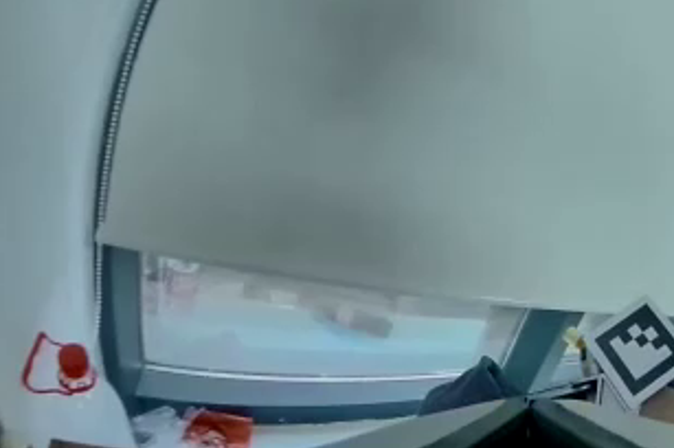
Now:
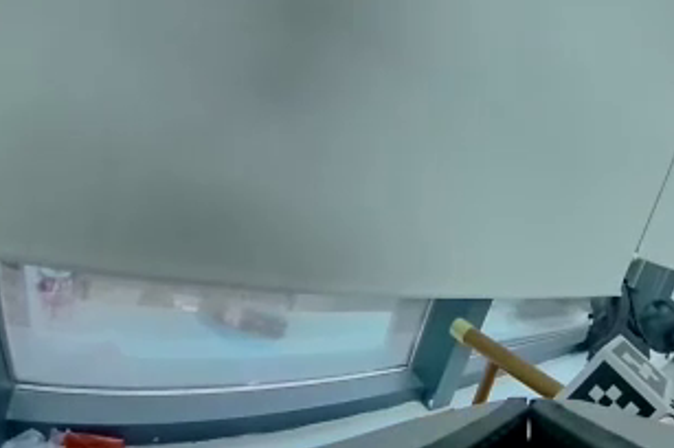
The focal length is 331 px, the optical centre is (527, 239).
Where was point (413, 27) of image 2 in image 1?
[545, 80]
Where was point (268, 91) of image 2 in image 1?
[436, 132]
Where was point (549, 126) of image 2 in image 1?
[644, 159]
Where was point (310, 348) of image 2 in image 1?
[413, 347]
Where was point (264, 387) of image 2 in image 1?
[378, 379]
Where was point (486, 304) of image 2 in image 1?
[577, 317]
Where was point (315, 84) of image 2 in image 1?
[471, 128]
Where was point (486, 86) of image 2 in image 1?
[596, 127]
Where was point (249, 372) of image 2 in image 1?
[363, 365]
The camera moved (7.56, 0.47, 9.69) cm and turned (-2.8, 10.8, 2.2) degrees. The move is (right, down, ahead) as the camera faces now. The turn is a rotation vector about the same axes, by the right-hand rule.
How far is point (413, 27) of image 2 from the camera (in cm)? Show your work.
In image 1: (545, 80)
Lens distortion: too large to triangulate
Estimated depth ≈ 38.3 cm
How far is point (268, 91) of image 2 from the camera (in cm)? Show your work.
In image 1: (436, 132)
Lens distortion: too large to triangulate
Estimated depth ≈ 28.7 cm
